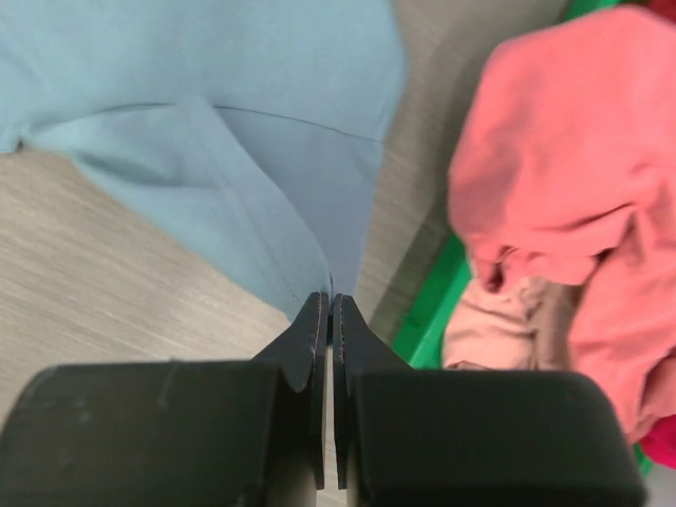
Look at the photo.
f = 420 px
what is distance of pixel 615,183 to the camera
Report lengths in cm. ~23.1 cm
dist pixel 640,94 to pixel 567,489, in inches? ~10.6 in
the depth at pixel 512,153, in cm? ~23.9 cm
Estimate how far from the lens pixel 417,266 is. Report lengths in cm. ~33.3 cm
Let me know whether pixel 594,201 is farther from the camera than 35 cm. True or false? false
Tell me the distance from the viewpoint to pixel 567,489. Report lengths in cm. ~2.9 cm
